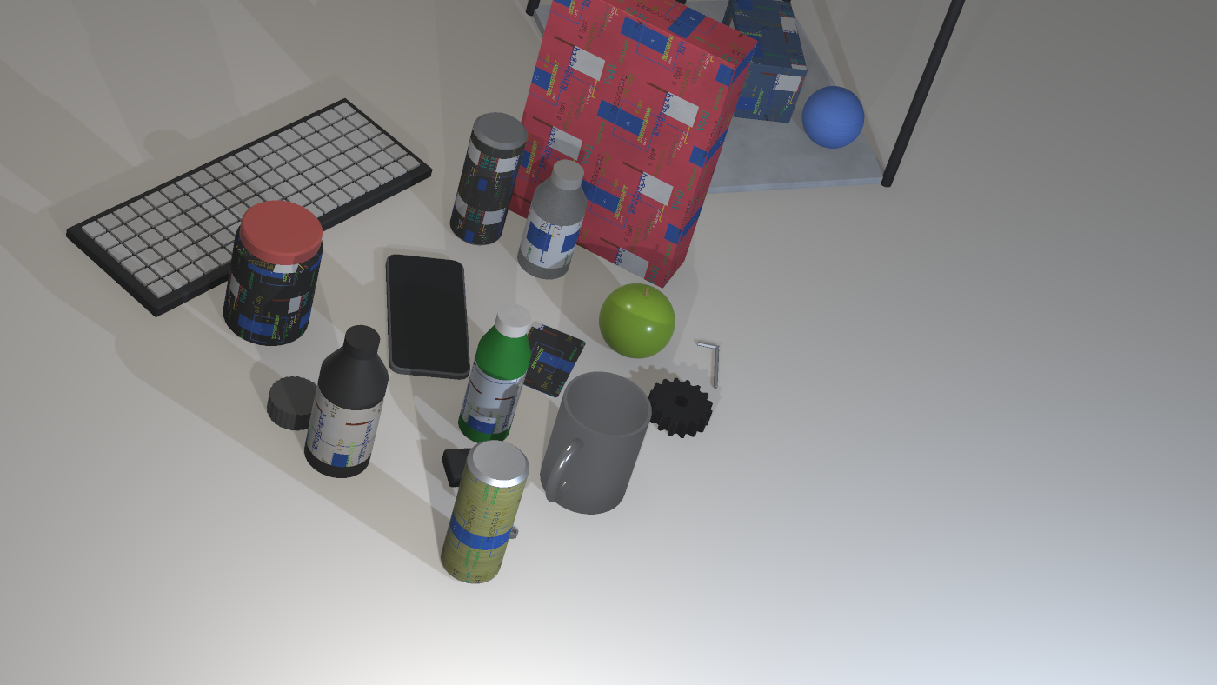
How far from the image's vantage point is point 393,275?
2417mm

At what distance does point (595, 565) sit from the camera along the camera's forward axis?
2224mm

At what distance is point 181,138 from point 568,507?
575mm

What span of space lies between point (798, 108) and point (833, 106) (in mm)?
91

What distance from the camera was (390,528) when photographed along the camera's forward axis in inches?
86.65

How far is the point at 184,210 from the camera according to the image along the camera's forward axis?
2405 mm

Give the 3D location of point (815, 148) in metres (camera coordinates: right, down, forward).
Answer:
(0.222, -0.208, 2.704)

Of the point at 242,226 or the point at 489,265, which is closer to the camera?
the point at 242,226

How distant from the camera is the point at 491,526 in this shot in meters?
2.121

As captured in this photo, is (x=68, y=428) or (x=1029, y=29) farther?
(x=1029, y=29)

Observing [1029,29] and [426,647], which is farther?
[1029,29]

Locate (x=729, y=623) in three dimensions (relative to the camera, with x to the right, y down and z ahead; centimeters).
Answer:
(10.6, 24.7, 221.1)

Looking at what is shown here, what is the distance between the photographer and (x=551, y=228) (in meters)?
2.428

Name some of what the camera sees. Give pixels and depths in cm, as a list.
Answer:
- gear (680, 408): 236.3 cm
- card (551, 358): 239.6 cm

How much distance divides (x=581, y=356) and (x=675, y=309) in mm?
129

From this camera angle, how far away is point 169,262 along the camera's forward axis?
2352 mm

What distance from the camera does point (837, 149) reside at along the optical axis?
2710 mm

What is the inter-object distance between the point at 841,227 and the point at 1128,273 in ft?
1.049
